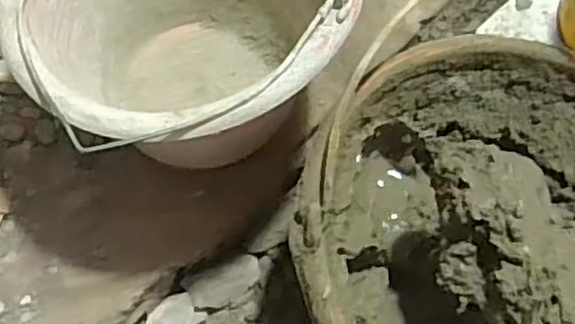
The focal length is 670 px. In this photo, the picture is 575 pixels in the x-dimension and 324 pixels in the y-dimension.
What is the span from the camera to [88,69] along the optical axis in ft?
1.755

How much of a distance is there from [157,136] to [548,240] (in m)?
0.225

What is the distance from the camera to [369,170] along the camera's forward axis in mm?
513

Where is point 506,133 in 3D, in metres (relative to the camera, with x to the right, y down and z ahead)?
(0.157, -0.022, 0.488)

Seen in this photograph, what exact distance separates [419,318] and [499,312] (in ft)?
0.455

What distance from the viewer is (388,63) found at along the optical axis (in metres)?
0.481

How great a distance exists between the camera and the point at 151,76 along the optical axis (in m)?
0.614

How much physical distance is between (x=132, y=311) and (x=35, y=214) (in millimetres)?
110

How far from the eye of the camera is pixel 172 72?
61.6 cm

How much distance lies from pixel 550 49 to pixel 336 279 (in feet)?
0.749

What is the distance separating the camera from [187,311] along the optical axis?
0.555 meters

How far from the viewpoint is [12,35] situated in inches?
16.47

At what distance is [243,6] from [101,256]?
0.826 feet

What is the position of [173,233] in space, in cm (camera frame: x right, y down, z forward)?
(-9.0, 5.5, 53.7)

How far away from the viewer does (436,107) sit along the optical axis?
495 mm

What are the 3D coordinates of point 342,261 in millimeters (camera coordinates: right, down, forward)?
(35, 62, 444)

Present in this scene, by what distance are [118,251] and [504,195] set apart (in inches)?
11.83

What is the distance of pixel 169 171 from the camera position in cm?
55.4
